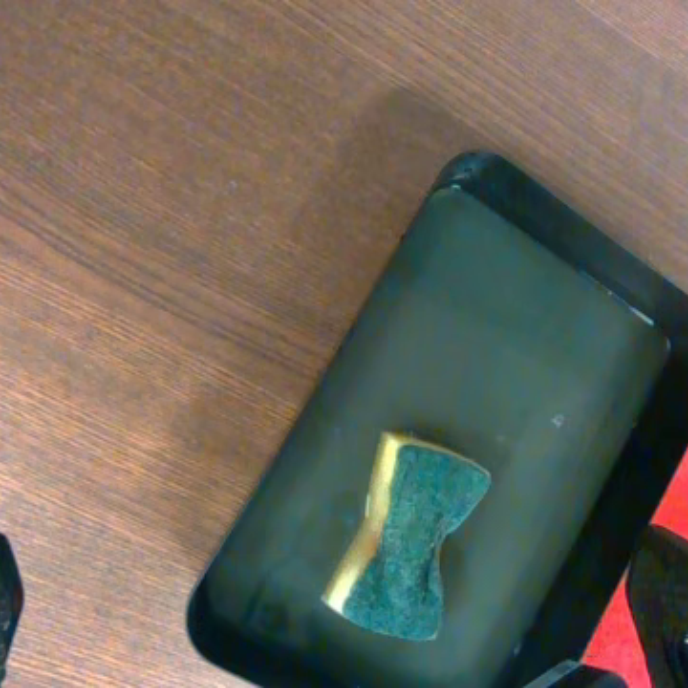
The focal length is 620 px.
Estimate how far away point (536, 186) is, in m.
0.32
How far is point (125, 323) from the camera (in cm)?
30.0
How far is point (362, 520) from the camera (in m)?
0.32
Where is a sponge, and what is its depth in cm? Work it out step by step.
Position in the image: (427, 484)
Endpoints: (373, 631), (438, 448)
Apparent span = √((438 − 373)² + (631 − 448)²) = 194 px
Actual span ≈ 9.3 cm
Depth = focal length × actual span ÷ apparent span = 620 × 9.3 ÷ 194 = 29.7 cm
